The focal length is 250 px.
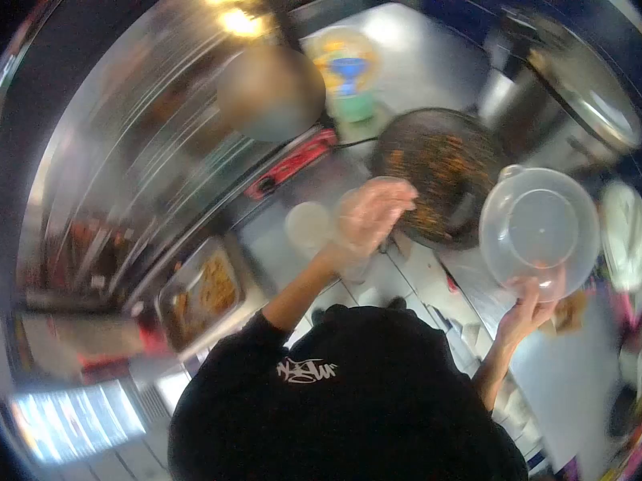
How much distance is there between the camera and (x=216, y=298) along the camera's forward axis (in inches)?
23.10

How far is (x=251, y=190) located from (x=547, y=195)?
1.841 feet

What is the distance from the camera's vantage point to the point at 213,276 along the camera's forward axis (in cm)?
61.2

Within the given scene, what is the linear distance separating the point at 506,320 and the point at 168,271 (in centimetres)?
72.7

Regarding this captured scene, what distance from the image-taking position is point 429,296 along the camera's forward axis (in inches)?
46.14

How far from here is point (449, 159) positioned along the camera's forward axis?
497mm

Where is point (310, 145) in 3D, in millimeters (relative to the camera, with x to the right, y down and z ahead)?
(-26, -213, 531)

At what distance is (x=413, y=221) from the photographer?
1.589 ft

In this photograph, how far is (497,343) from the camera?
26.7 centimetres

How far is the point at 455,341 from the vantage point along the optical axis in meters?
1.095

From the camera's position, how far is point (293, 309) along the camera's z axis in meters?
0.342

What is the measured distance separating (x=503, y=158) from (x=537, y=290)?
36.3 cm

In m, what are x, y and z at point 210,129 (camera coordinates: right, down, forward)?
(-0.281, -0.274, 0.530)

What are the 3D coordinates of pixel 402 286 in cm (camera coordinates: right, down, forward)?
(43.1, 24.8, 125.9)

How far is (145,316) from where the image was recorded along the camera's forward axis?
2.086 feet

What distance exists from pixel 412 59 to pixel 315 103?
1.306ft
